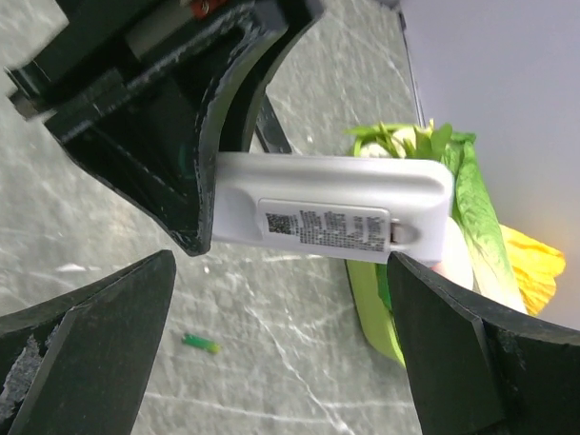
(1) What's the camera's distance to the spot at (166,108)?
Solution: 137 millimeters
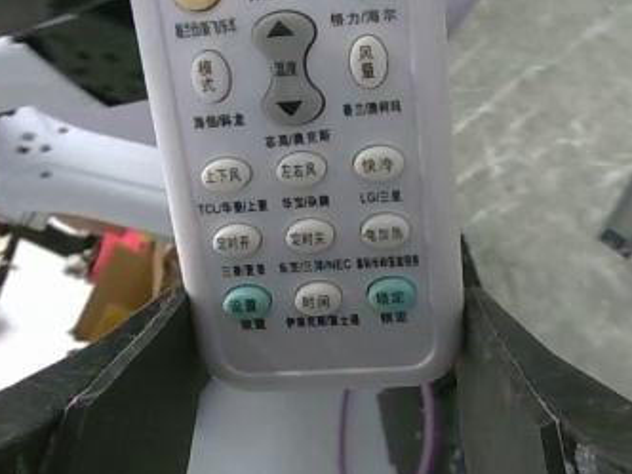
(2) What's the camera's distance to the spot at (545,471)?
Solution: 77 millimeters
